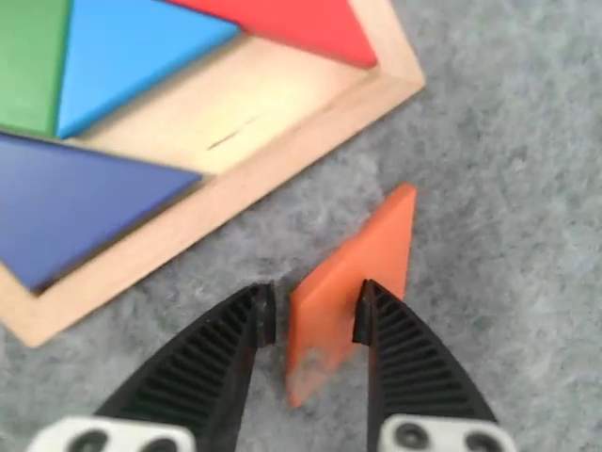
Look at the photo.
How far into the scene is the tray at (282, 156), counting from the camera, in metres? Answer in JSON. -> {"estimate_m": 0.109}
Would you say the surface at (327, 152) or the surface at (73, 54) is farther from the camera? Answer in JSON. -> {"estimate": "surface at (327, 152)"}
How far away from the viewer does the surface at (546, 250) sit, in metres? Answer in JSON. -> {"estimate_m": 0.145}
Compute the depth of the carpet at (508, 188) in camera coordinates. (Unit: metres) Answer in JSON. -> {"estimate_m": 0.136}
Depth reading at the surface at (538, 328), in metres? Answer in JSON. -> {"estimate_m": 0.151}
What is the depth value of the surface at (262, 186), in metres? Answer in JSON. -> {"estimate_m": 0.110}
